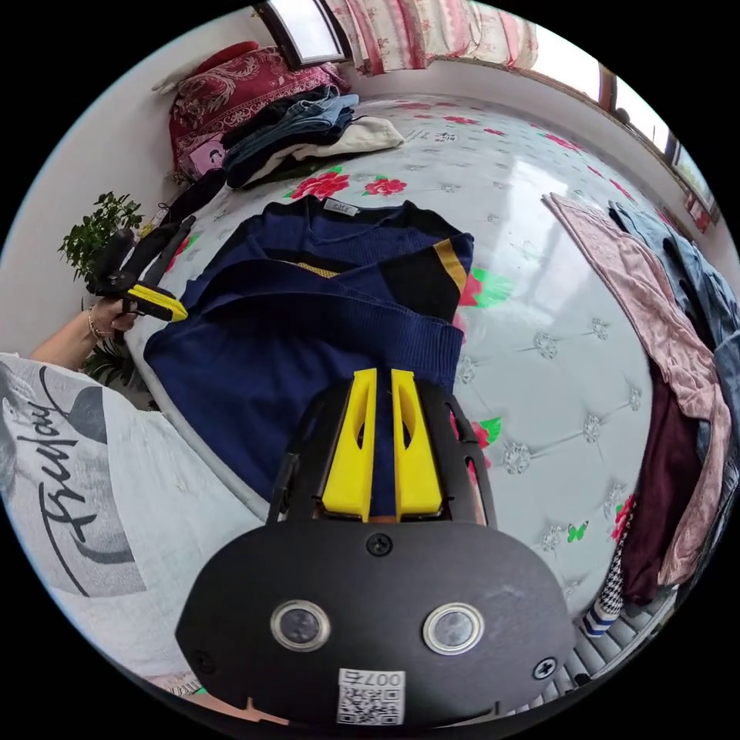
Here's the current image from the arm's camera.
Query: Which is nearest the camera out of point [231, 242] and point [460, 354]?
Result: Point [460, 354].
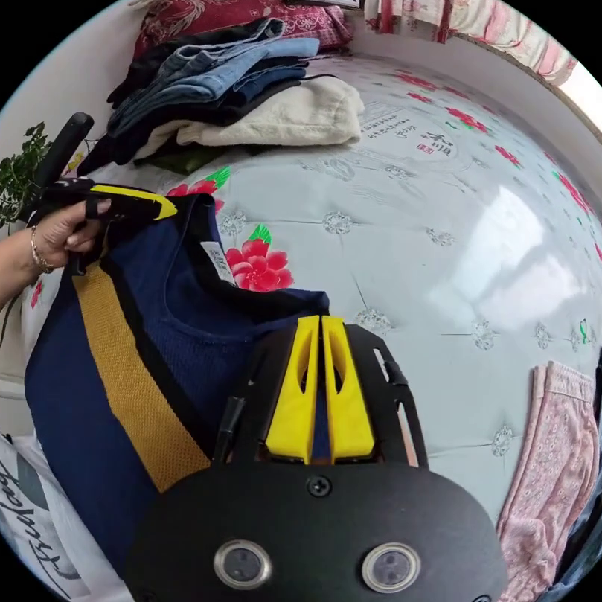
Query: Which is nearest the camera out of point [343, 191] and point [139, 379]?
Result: Point [139, 379].
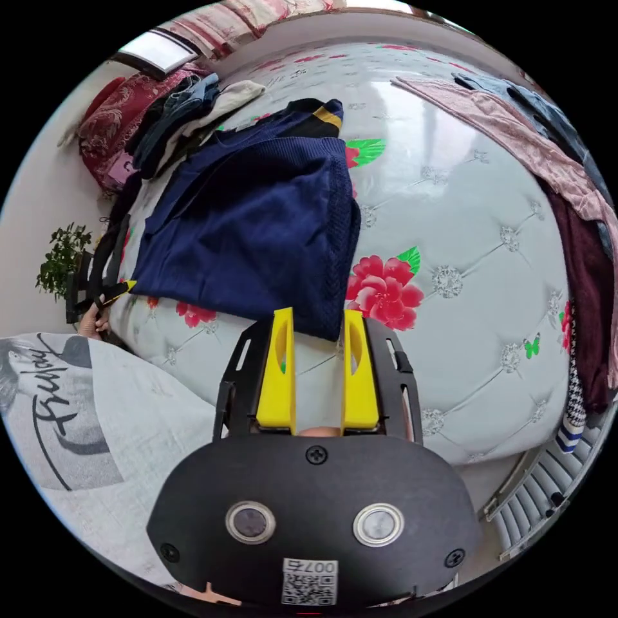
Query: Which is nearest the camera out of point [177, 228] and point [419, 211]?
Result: Point [419, 211].
